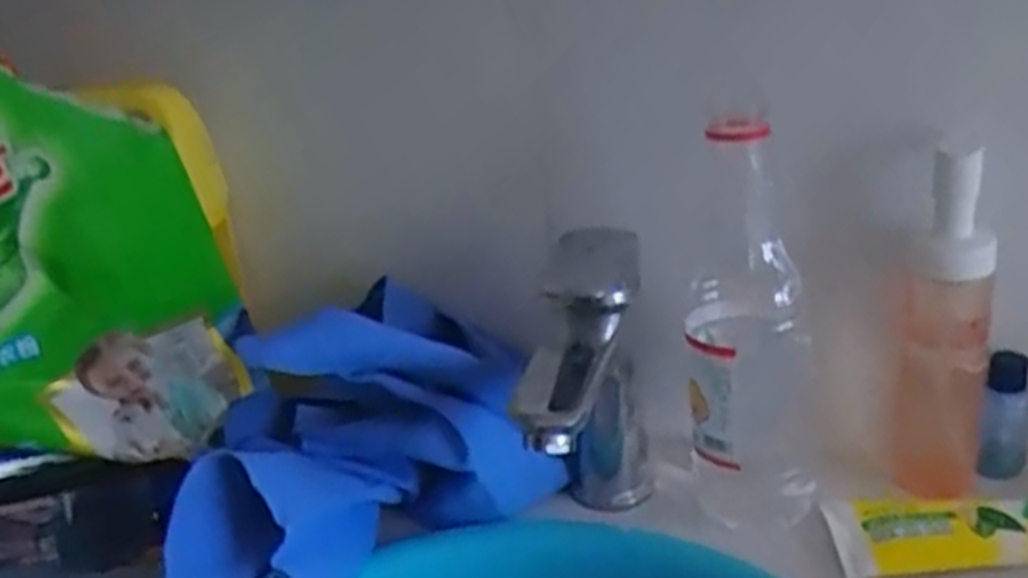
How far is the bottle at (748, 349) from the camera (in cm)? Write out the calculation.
Edge pixels: (735, 117), (754, 524)
Physical span ≈ 21.2 cm
Apparent span = sqrt((754 - 735)^2 + (524 - 117)^2) = 407 px
Focal length ≈ 1030 px
Distance = focal length * physical span / apparent span = 1030 * 21.2 / 407 = 53.7 cm
